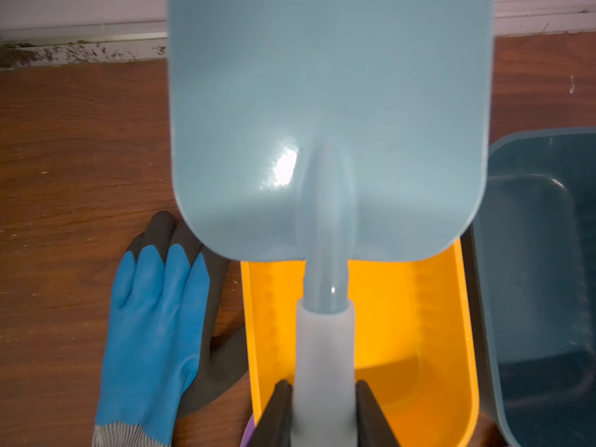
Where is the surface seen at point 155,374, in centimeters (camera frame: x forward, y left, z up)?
(22.4, 12.4, -12.5)

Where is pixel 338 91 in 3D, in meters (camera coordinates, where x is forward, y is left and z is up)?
(0.057, -0.009, 0.027)

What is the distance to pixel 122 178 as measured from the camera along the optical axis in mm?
270

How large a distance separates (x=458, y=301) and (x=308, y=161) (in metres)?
0.181

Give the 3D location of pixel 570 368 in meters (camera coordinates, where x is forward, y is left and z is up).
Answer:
(0.221, -0.276, -0.137)

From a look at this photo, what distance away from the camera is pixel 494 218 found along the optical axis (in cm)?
23.5

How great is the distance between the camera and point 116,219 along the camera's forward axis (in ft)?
0.866

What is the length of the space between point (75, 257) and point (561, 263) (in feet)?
1.590

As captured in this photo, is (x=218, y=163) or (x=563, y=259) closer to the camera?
(x=218, y=163)

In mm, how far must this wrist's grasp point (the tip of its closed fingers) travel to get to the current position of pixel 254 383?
105

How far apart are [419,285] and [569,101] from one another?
0.263m

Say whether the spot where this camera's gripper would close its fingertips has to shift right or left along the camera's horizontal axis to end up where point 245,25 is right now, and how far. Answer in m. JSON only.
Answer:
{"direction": "left", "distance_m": 0.019}

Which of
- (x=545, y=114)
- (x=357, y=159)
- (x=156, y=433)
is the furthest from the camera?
(x=545, y=114)

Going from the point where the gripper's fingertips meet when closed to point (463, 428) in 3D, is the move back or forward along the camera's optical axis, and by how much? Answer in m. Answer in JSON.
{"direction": "forward", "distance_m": 0.075}

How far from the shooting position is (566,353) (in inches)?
8.78

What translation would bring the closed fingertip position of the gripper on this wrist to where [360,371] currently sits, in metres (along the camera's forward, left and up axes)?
(0.139, -0.052, -0.078)

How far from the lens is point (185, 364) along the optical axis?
0.706 feet

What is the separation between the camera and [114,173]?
0.271 metres

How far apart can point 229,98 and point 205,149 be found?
13 millimetres

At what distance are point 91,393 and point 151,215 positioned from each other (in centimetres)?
16.4

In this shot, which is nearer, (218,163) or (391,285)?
(218,163)

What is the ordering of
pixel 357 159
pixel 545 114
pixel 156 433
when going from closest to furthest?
1. pixel 357 159
2. pixel 156 433
3. pixel 545 114

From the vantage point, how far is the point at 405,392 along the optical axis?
0.736 feet

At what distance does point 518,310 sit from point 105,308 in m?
0.405

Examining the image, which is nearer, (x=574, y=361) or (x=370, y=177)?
(x=370, y=177)

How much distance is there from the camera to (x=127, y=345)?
229mm

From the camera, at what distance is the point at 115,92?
0.930ft
